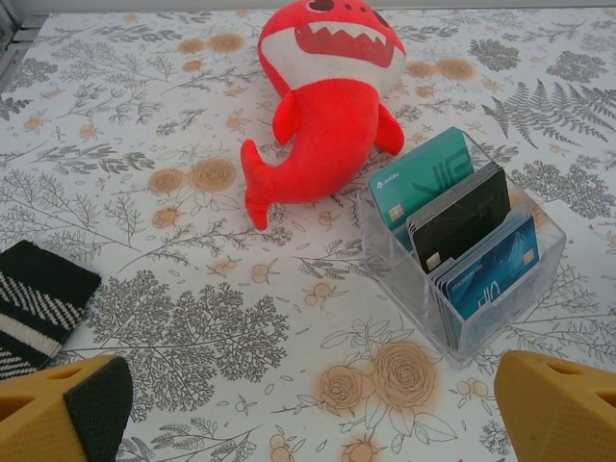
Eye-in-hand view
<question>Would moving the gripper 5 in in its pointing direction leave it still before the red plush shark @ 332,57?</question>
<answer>Yep</answer>
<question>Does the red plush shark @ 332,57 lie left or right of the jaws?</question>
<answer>Right</answer>
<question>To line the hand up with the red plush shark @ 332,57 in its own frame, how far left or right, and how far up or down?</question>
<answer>Right 0.7 in; up 2.7 in</answer>
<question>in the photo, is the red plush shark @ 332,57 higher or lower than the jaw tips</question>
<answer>Higher</answer>
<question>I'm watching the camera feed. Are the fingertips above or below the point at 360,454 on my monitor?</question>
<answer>Above</answer>
